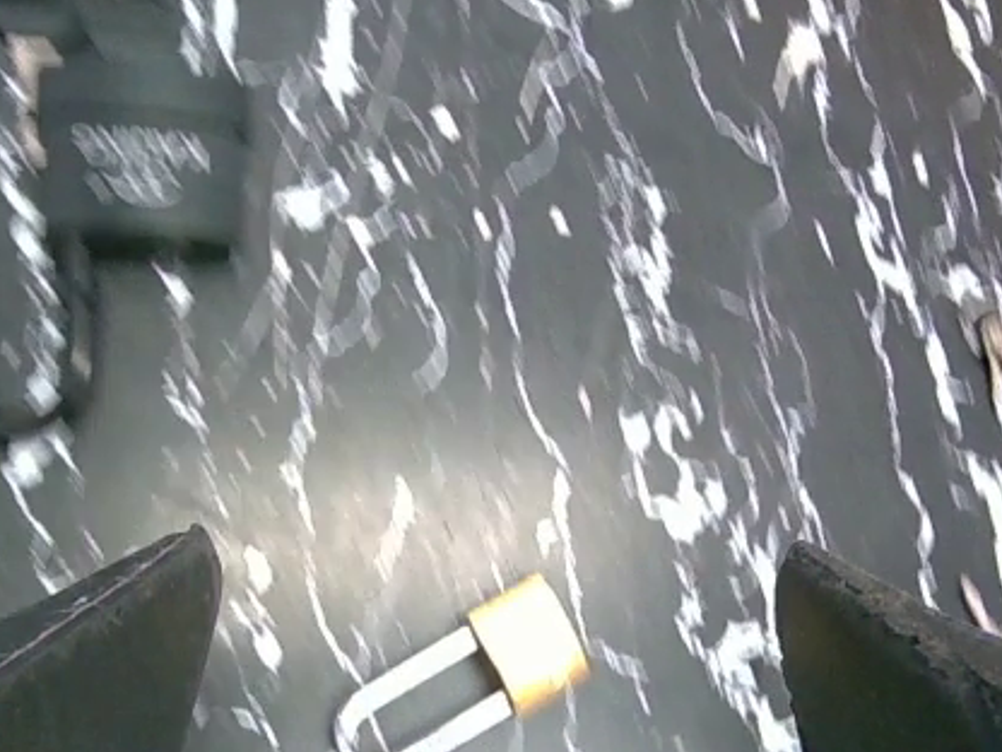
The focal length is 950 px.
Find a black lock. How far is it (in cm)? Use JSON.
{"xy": [140, 133], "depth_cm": 25.0}
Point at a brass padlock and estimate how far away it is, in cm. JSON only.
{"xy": [526, 632], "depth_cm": 26.8}
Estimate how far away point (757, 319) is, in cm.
32.7
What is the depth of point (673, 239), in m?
0.323
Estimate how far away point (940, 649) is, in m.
0.097
